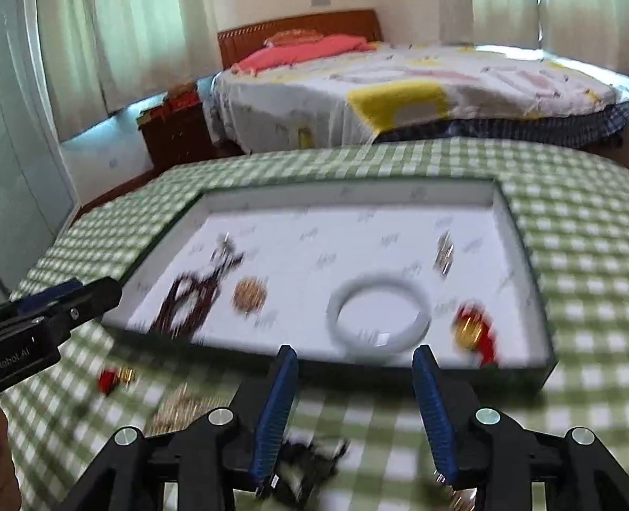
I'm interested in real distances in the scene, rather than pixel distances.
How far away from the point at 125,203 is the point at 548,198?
26.21 inches

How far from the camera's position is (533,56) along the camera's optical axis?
3.990 feet

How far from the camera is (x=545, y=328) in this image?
14.3cm

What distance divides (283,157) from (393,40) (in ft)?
8.195

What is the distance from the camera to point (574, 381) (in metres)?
0.140

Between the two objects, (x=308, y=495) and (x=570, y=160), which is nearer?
(x=308, y=495)

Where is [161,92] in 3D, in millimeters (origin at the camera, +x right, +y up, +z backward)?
(-1151, 1183, -2007)

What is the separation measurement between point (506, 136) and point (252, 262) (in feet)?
2.389

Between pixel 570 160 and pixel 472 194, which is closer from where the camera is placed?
pixel 472 194

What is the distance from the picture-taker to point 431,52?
1345mm

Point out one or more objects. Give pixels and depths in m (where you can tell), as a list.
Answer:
- bangle (379, 316)
- tray (525, 270): 0.187 m

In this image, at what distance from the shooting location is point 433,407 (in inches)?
2.87

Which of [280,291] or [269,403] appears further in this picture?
[280,291]

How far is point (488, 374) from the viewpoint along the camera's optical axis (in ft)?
0.444

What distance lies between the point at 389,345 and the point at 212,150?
2.212 metres

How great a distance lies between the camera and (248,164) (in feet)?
1.699

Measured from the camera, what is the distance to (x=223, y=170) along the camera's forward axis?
522 mm

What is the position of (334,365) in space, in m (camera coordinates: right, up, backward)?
(0.009, -0.055, -0.158)
